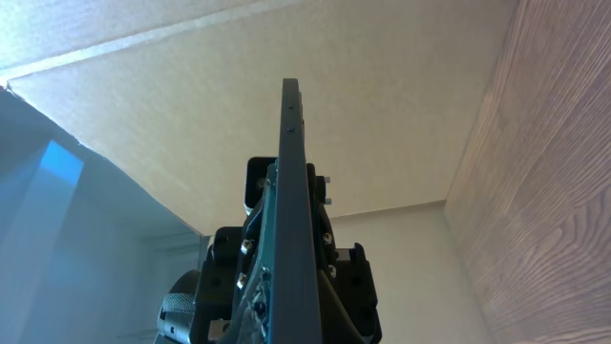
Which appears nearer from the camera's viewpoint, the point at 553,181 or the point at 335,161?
the point at 553,181

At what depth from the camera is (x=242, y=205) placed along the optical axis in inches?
33.21

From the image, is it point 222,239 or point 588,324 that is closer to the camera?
point 222,239

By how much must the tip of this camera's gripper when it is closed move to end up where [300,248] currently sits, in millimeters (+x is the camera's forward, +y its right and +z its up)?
(-10, -1, 13)

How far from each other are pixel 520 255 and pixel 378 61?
0.43 metres

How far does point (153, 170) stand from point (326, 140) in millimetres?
395

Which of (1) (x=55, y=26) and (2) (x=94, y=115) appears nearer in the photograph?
(1) (x=55, y=26)

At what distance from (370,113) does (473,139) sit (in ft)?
0.79

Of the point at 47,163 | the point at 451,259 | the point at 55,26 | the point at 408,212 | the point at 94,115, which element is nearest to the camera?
the point at 55,26

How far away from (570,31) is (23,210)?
268.8 cm

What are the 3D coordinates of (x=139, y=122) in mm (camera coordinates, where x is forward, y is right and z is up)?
(573, -303, 89)

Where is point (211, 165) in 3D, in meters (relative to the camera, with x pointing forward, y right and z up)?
(0.691, -0.204, 0.011)

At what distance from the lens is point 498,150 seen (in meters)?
0.55

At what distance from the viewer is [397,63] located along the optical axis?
49.3cm

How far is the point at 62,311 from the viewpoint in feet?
6.68

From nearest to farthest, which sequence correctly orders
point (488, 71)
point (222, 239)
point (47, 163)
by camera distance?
point (222, 239) < point (488, 71) < point (47, 163)

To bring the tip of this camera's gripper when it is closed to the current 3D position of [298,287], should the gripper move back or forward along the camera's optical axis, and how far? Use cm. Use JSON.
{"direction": "back", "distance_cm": 2.1}

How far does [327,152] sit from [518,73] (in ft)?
1.17

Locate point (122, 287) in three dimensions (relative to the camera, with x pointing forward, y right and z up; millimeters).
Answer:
(2418, -1418, -917)

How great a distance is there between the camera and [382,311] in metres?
0.85

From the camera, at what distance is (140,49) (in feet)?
1.48

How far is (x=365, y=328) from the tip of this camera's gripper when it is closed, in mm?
86

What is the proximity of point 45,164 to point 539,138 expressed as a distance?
2.73 meters

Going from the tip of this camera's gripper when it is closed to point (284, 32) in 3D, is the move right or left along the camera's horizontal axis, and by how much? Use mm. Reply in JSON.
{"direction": "left", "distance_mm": 25}

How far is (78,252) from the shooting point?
7.208 ft

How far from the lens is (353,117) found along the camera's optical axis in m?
0.58

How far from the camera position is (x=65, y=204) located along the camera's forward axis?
2193 millimetres
